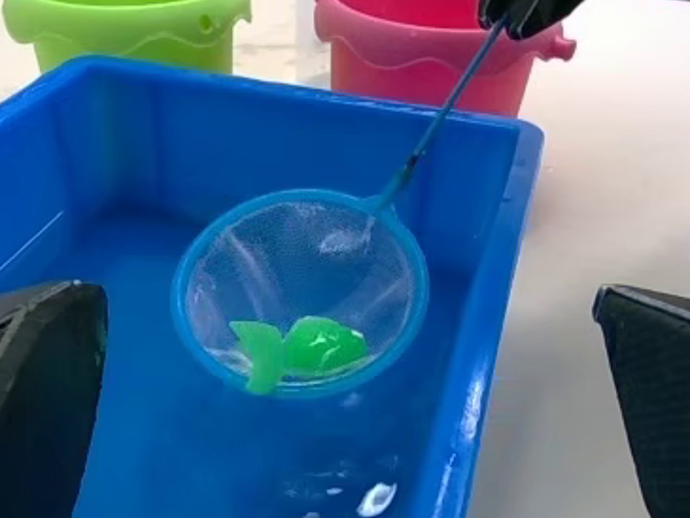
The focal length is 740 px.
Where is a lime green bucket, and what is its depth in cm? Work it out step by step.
Location: (169, 6)
Edge pixels: (4, 8), (248, 10)
Size in the image = sqrt((248 - 4)^2 + (10 - 8)^2) = 244 px
Physical size: about 11.0 cm
Depth = focal length * physical size / size in the image = 740 * 11.0 / 244 = 33.4 cm
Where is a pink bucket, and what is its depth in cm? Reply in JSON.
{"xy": [403, 34], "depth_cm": 31.0}
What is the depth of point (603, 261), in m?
0.354
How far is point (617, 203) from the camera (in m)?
0.395
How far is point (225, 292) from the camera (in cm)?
22.5
